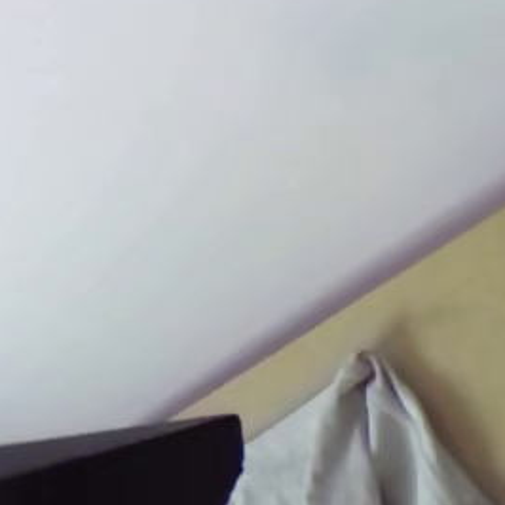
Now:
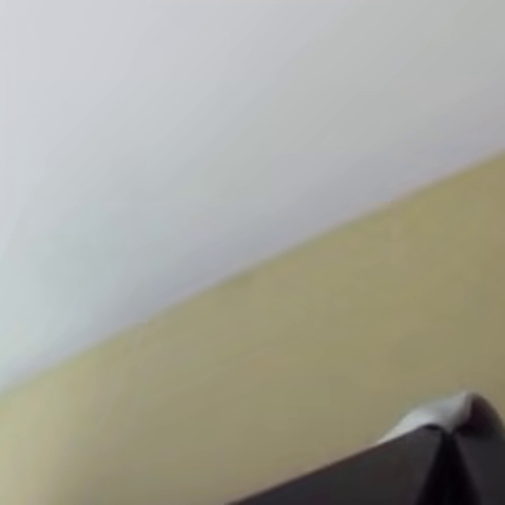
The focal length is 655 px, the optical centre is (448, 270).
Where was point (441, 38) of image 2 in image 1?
[227, 212]
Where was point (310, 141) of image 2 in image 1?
[126, 332]
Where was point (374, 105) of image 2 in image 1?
[179, 287]
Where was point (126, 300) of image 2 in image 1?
hidden
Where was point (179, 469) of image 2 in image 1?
out of view
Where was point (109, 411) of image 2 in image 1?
out of view
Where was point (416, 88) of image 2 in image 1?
[217, 262]
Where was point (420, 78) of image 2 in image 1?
[218, 253]
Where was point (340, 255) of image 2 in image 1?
hidden
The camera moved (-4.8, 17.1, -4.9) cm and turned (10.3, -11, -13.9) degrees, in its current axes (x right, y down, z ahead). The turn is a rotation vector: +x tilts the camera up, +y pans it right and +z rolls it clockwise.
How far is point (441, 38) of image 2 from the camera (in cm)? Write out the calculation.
In image 1: (227, 212)
Lens distortion: too large to triangulate
Depth by eye ≈ 42.8 cm
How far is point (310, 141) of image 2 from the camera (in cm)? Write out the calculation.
In image 1: (126, 332)
Lens distortion: too large to triangulate
Depth by eye ≈ 48.0 cm
